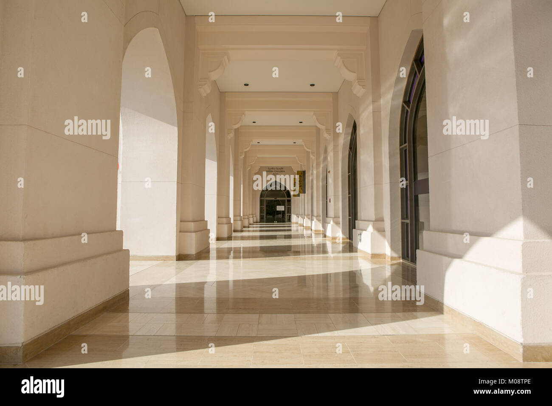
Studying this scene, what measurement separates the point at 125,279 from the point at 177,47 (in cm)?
535

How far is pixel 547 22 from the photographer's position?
2.77 meters

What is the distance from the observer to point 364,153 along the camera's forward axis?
29.2 ft

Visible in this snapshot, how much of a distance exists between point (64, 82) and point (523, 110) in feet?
12.7

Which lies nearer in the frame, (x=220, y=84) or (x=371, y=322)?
(x=371, y=322)

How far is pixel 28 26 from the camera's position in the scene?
274 centimetres

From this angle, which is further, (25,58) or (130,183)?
(130,183)

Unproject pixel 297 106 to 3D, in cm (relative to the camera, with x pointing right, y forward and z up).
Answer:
(85, 1377, 377)

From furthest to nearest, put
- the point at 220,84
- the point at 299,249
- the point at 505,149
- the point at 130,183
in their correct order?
the point at 220,84 > the point at 299,249 > the point at 130,183 > the point at 505,149

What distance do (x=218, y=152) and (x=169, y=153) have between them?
5.97 m

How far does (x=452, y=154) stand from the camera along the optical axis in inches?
146

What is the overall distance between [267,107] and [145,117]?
6.95m

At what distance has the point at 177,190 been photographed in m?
7.65

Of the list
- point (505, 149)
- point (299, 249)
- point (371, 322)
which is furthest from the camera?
point (299, 249)

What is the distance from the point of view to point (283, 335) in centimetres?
309

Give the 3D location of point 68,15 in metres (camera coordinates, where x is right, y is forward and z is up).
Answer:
(-1.91, 3.24, 1.72)

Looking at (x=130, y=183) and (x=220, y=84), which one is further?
(x=220, y=84)

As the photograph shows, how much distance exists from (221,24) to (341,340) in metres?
7.83

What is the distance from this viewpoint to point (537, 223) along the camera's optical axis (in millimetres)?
2670

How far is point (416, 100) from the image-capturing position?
6.96 m

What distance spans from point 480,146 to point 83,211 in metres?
3.88

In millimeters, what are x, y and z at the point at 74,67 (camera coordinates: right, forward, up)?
(-1913, 3344, 1282)

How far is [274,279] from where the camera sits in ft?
18.7
